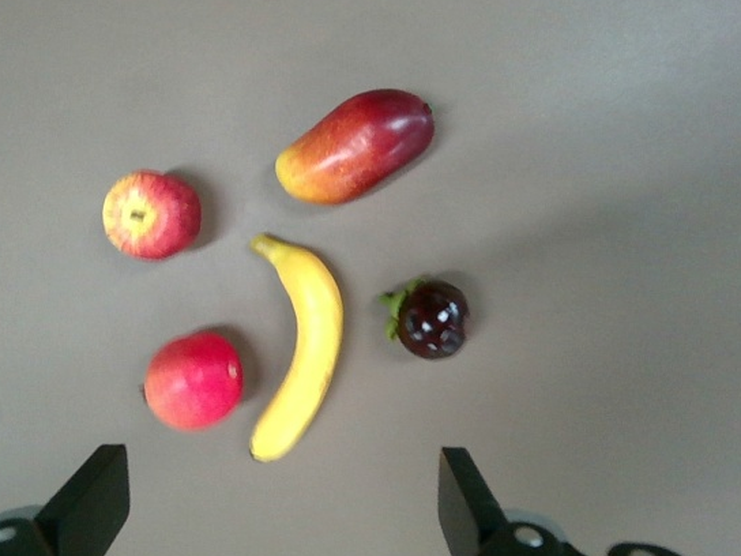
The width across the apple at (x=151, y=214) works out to 7.2 cm.
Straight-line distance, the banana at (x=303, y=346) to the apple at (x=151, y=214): 15.3 cm.
